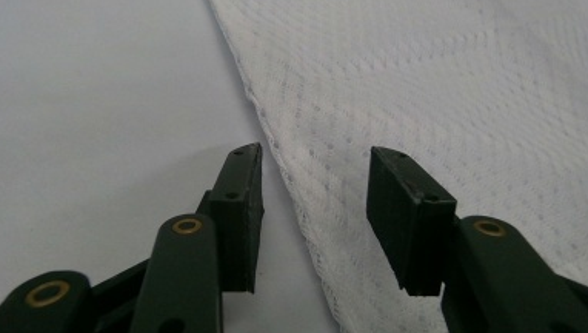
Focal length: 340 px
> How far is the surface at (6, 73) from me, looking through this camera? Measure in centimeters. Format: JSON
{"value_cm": 12.7}
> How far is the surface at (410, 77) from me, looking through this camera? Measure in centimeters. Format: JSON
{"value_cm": 17.8}
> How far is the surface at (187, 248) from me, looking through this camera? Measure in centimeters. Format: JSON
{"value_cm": 6.4}
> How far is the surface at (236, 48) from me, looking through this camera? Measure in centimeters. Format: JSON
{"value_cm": 15.9}
